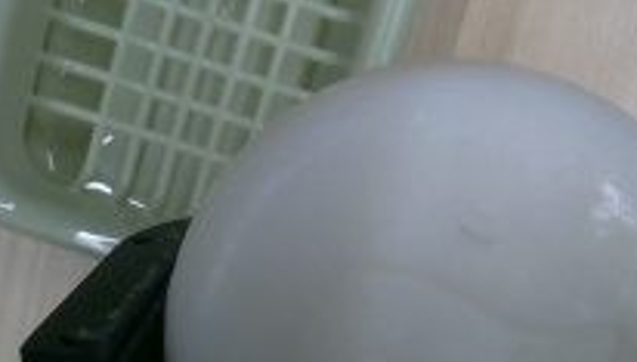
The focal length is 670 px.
Point to the green tray, then give the depth in cm.
=> x=199, y=20, 16 centimeters
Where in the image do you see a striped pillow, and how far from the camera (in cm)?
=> not visible
How far back from the lens is the spot at pixel x=72, y=94 (cm)? No need to be exact. Just the number.
=> 16
